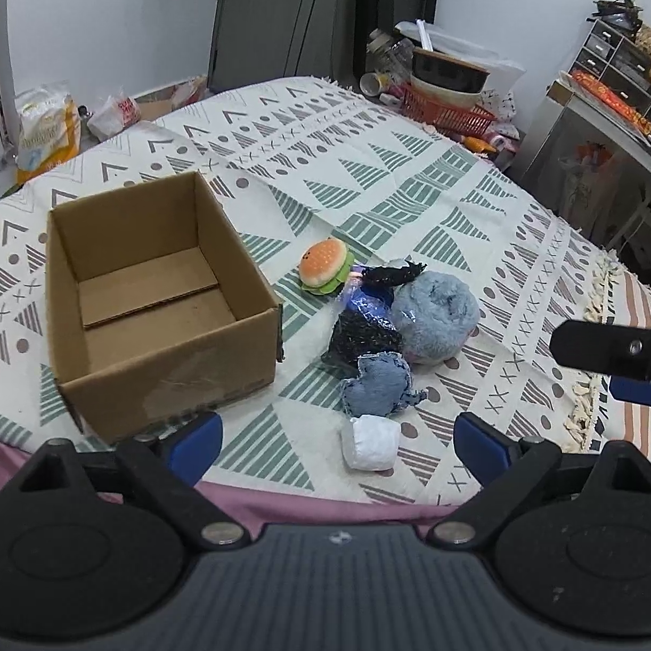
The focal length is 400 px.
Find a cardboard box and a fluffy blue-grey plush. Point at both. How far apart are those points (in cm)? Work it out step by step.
Cardboard box: at (163, 319), depth: about 33.7 cm
Fluffy blue-grey plush: at (436, 311), depth: about 33.3 cm
Offset across the image: about 24.3 cm
Depth offset = 33.7 - 33.3 = 0.4 cm
Straight-line distance = sqrt(offset across the image^2 + depth offset^2) = sqrt(24.3^2 + 0.4^2) = 24.3 cm
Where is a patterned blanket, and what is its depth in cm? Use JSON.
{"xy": [300, 160], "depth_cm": 53.6}
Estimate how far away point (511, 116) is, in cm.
91.0
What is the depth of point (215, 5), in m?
1.205
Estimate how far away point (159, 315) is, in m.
0.338
